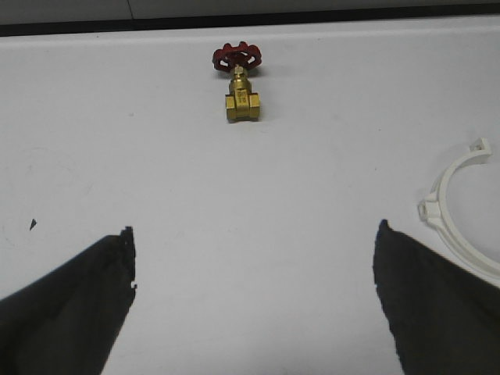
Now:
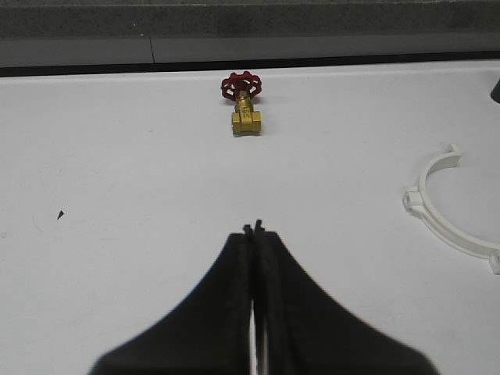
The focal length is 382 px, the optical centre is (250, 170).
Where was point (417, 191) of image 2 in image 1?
[436, 200]
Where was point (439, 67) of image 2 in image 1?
[477, 24]
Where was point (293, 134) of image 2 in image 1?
[297, 119]
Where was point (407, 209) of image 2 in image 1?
[422, 219]
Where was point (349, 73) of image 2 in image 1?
[368, 33]
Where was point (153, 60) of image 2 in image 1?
[131, 15]
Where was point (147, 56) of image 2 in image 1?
[124, 9]
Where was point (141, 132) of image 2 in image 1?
[120, 115]
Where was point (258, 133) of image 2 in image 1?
[257, 119]
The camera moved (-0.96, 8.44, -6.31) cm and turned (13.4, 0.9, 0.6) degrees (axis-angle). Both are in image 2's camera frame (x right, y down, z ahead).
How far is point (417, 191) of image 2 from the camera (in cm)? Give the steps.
Match in image 1: (436, 200)
Lens distortion: small
Without the rotation = (436, 200) rotated by (-13.4, -0.9, -0.6) degrees = (438, 291)
Disparity in y = 291 - 191 = 100 px
Pixels from centre = 291 - 170 = 121 px
Depth = (focal length * move down - pixels from centre * move ahead) / disparity = (382 * 8.44 - 121 * (-6.31)) / 100 = (3224.08 - (-763.51)) / 100 = 3987.59 / 100 = 39.9 cm
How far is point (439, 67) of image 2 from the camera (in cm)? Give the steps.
Match in image 1: (477, 24)
Lens distortion: small
Without the rotation = (477, 24) rotated by (-13.4, -0.9, -0.6) degrees = (455, 118)
Disparity in y = 118 - 67 = 51 px
Pixels from centre = 118 - 170 = -52 px
Depth = (focal length * move down - pixels from centre * move ahead) / disparity = (382 * 8.44 - (-52) * (-6.31)) / 51 = (3224.08 - 328.12) / 51 = 2895.96 / 51 = 56.8 cm
